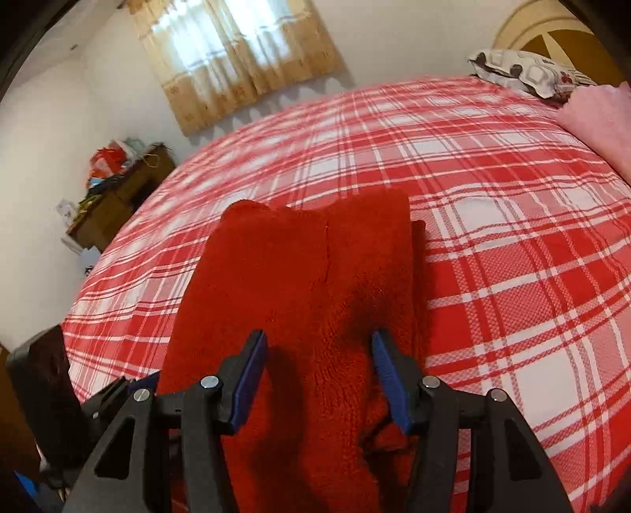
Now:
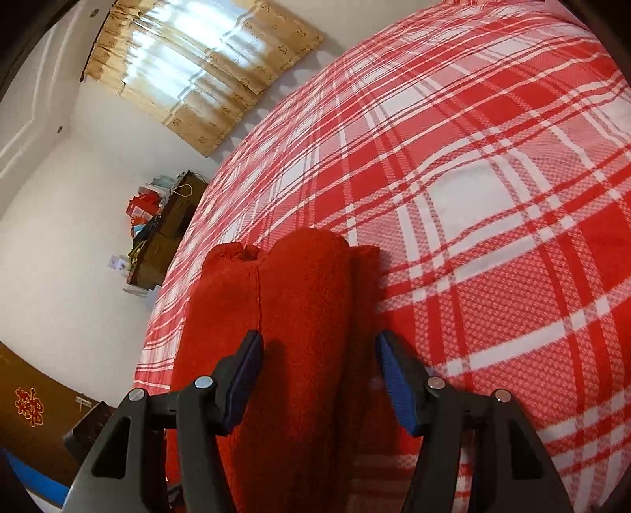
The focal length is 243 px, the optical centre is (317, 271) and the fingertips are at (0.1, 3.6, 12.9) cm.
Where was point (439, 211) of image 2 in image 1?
[462, 216]
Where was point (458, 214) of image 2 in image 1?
[474, 220]
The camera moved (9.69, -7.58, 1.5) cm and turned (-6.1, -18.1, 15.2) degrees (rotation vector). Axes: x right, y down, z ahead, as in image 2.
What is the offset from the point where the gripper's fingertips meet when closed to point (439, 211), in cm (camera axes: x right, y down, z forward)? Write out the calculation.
Same point in image 1: (462, 216)
Lens distortion: too large to triangulate
Estimated depth ≈ 11.9 cm
Right of the camera ≈ 6.7 cm
Down from the camera ≈ -3.3 cm
From the fingertips = (right, down, depth) - fingertips = (6.7, -3.3, 11.9) - (0.1, 3.6, 12.9) = (6.6, -6.9, -1.0) cm
Would closing now pinch that exact spot? no
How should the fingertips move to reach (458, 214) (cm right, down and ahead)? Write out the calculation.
Same point in image 1: (474, 220)
Lens distortion: too large to triangulate
Estimated depth ≈ 10.9 cm
Right of the camera ≈ 7.4 cm
Down from the camera ≈ -3.0 cm
From the fingertips = (right, down, depth) - fingertips = (7.4, -3.0, 10.9) - (0.1, 3.6, 12.9) = (7.3, -6.6, -2.0) cm
Would closing now pinch that exact spot? no
